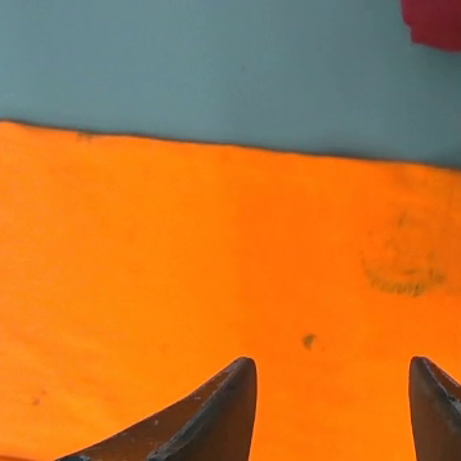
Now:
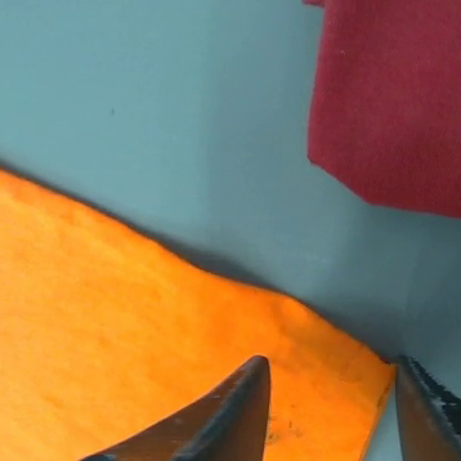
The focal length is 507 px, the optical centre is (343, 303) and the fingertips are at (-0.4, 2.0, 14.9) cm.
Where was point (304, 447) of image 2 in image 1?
[447, 288]
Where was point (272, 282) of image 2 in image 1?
[392, 154]
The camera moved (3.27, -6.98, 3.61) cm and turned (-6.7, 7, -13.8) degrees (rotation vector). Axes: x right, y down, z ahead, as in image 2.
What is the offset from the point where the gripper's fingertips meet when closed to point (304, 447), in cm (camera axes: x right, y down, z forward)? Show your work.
In image 1: (447, 288)
Lens distortion: small
Corrected for the turn = (447, 288) rotated by (6.7, -7, 13.8) degrees = (392, 247)
Parallax in y = 247 - 447 = -200 px
Pixels from centre = 247 - 303 = -56 px
Depth = (focal length * move down - pixels from centre * move ahead) / parallax = (507 * (-6.98) - (-56) * 3.61) / (-200) = (-3538.86 - (-202.16)) / (-200) = -3336.7 / (-200) = 16.7 cm
Right of the camera = (x - centre x) * depth / focal length = (304 - 343) * 16.7 / 507 = -1.3 cm
Down from the camera = (y - centre y) * depth / focal length = (447 - 303) * 16.7 / 507 = 4.7 cm
Offset = (right, down, depth) - fingertips = (-1.3, 4.7, 16.7) - (-0.4, 2.0, 14.9) = (-0.9, 2.7, 1.8) cm
Between the fingers? no
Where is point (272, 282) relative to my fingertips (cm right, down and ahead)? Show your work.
In image 1: (392, 154)
Lens distortion: small
Corrected for the turn = (392, 154) rotated by (6.7, -7, 13.8) degrees = (374, 98)
Parallax in y = 98 - 282 = -184 px
Pixels from centre = 98 - 303 = -205 px
Depth = (focal length * move down - pixels from centre * move ahead) / parallax = (507 * (-6.98) - (-205) * 3.61) / (-184) = (-3538.86 - (-740.05)) / (-184) = -2798.81 / (-184) = 15.2 cm
Right of the camera = (x - centre x) * depth / focal length = (272 - 343) * 15.2 / 507 = -2.1 cm
Down from the camera = (y - centre y) * depth / focal length = (282 - 303) * 15.2 / 507 = -0.6 cm
Offset = (right, down, depth) - fingertips = (-2.1, -0.6, 15.2) - (-0.4, 2.0, 14.9) = (-1.7, -2.6, 0.3) cm
Between the fingers? no
